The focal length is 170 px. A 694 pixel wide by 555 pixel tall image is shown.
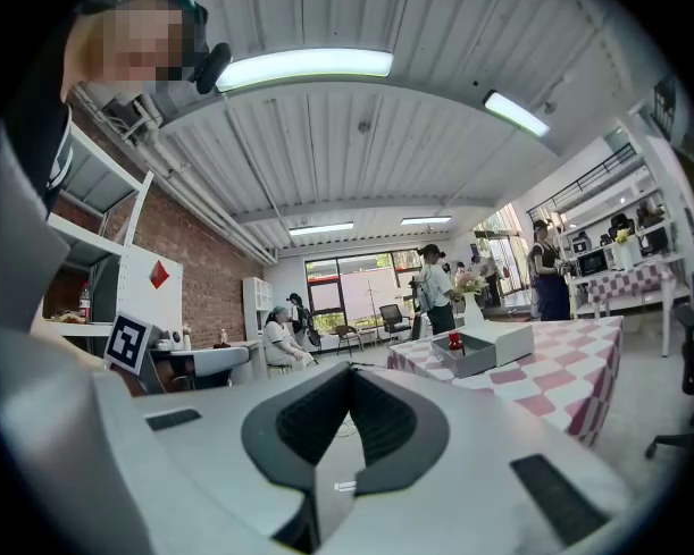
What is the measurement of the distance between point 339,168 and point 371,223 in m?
1.95

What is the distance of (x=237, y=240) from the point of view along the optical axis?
9.515 feet

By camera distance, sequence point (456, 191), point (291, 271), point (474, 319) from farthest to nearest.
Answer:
point (291, 271) → point (456, 191) → point (474, 319)

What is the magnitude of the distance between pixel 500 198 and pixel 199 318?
6472 millimetres

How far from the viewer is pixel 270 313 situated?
93.55 inches

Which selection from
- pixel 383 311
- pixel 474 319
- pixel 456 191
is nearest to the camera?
pixel 474 319

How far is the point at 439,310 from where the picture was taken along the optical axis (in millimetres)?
1663

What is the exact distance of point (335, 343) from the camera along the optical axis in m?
4.17

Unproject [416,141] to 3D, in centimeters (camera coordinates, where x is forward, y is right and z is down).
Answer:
(179.4, 90.4, -178.8)

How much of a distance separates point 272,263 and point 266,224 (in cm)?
148.1

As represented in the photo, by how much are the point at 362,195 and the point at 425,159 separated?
48.10 inches

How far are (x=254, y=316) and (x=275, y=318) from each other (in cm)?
108.8

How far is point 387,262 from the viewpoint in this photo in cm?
492.7

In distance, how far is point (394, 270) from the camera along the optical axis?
4866mm

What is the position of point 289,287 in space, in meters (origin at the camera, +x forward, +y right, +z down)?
(4.570, -1.592, 0.282)

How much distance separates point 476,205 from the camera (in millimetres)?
3214

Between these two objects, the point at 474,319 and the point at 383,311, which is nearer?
the point at 474,319

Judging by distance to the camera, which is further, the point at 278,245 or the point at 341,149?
the point at 278,245

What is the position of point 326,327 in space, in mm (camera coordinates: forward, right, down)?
(4594, -564, 1377)

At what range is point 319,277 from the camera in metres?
4.75

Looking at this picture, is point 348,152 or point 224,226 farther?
point 224,226

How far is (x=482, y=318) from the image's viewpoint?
2.422ft

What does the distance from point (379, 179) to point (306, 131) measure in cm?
140.9
